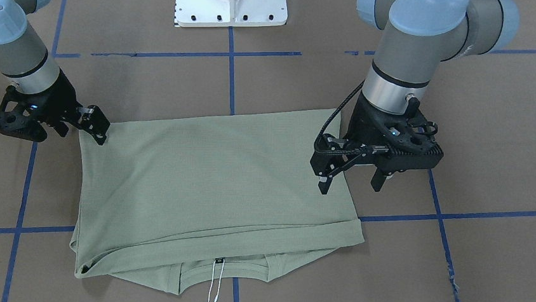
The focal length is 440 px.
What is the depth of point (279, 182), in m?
0.868
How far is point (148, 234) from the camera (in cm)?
81.3
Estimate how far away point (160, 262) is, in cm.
78.7
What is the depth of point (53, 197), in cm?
84.2
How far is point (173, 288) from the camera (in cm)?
77.3
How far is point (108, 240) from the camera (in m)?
0.802
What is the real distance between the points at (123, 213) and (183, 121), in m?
0.215
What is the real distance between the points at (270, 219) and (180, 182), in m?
0.193
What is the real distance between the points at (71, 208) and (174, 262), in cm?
23.3
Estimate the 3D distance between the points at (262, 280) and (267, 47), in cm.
52.9
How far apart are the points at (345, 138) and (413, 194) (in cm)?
33.2
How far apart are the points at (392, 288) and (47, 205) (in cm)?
66.5
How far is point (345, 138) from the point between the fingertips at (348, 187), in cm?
10.4
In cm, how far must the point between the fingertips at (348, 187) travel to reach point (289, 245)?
18.9
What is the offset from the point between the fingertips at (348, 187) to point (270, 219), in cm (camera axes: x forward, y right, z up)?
14.5, -12.0, -6.7
